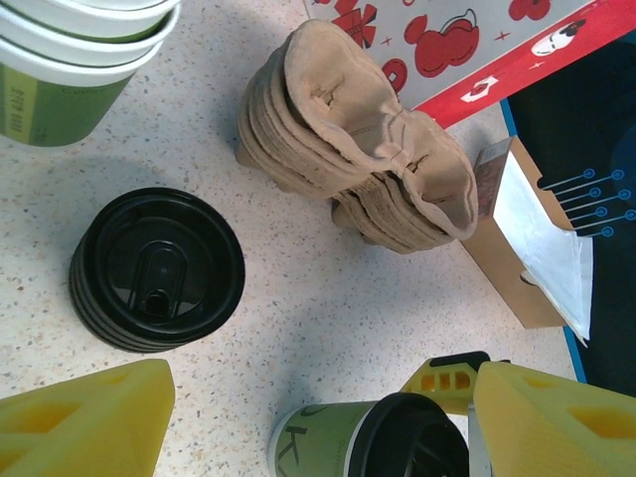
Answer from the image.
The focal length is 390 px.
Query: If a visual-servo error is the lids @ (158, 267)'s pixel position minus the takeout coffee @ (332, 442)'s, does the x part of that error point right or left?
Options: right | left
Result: left
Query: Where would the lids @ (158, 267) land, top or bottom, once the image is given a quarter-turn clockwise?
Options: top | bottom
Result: top
